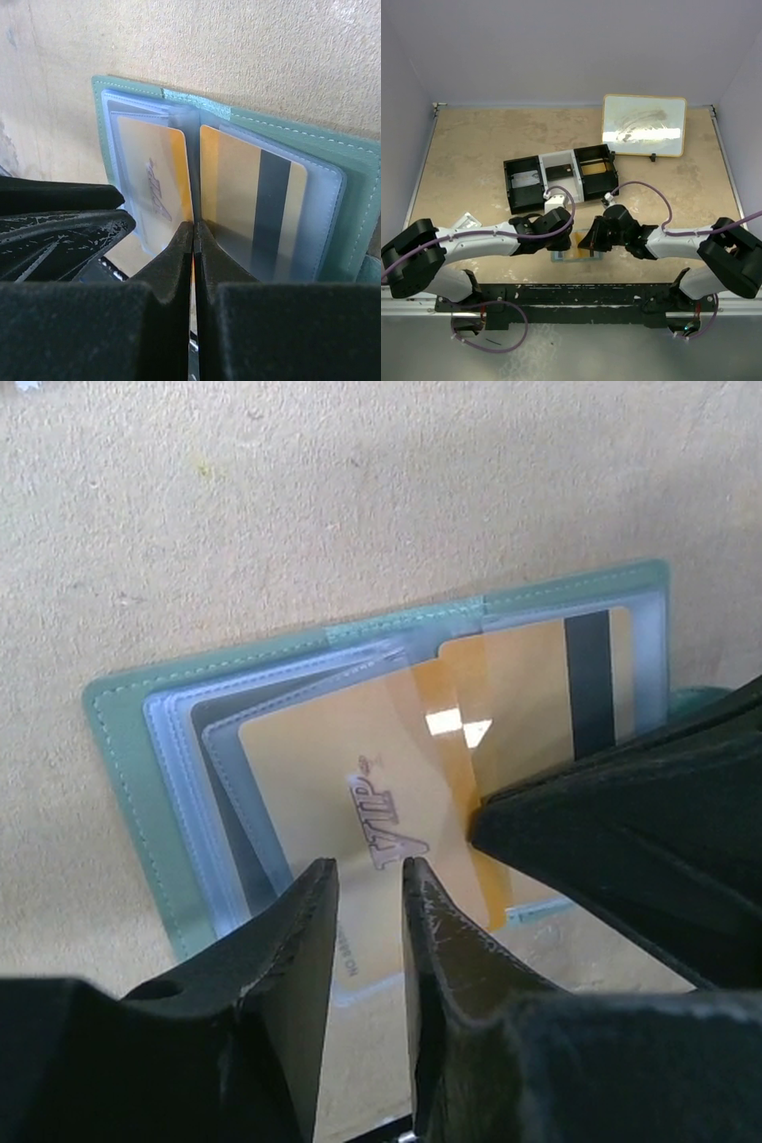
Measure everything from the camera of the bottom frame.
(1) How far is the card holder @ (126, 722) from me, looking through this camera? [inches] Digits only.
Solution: 5.9
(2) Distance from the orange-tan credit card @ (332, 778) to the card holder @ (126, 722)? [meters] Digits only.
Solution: 0.054
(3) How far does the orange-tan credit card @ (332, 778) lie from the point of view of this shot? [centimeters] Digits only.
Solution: 16.9
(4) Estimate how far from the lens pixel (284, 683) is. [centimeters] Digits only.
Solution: 15.8
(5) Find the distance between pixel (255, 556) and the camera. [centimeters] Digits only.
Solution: 14.8
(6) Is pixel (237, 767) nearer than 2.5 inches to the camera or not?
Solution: no
